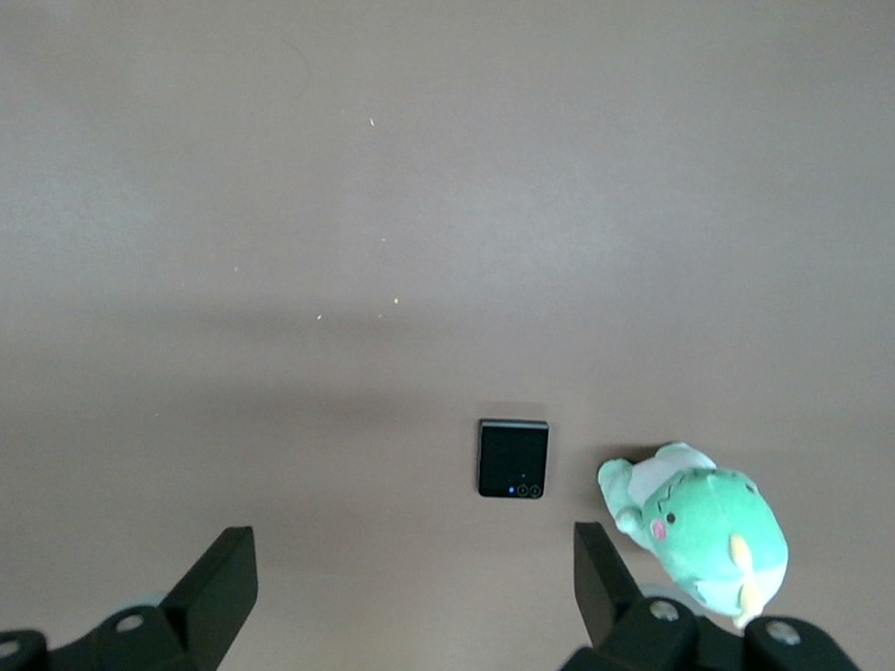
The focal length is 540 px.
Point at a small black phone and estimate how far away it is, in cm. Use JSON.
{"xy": [513, 459], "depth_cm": 57.2}
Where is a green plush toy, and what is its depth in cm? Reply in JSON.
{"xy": [699, 538], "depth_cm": 40.7}
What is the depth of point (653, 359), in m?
0.568
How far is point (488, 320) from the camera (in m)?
0.563
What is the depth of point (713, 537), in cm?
40.1
